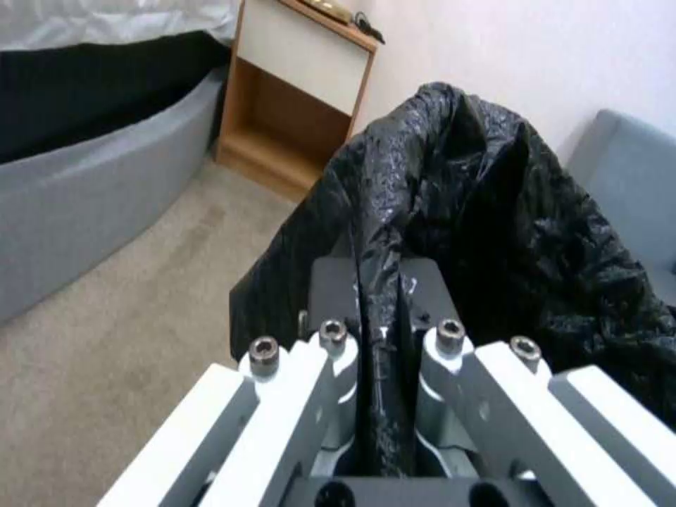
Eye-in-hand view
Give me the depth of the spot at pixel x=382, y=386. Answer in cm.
9.3 cm

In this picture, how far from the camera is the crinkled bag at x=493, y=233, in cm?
20.6 cm

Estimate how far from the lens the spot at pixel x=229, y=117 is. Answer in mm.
1110 mm

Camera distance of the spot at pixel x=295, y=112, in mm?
1352 mm

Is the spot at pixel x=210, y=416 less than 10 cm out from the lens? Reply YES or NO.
YES

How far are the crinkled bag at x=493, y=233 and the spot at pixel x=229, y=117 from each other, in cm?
105.7 cm

